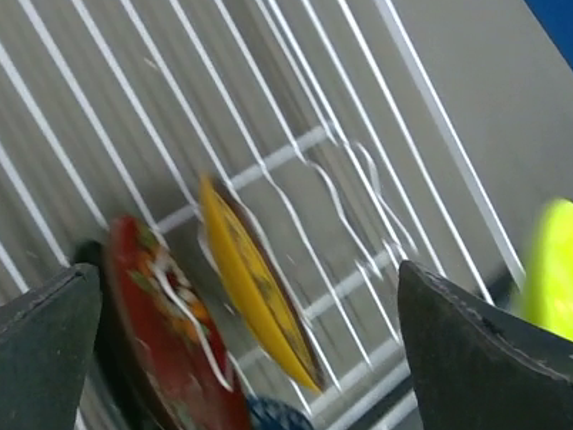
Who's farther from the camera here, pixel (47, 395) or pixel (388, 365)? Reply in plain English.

When pixel (47, 395) and pixel (388, 365) are compared by camera distance, the farther is pixel (388, 365).

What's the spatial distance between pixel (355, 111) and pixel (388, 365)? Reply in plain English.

A straight line from pixel (355, 111) to pixel (388, 365) would be 21.0 cm long.

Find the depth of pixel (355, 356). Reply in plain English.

The distance from the camera to pixel (355, 356) is 45.2 cm.

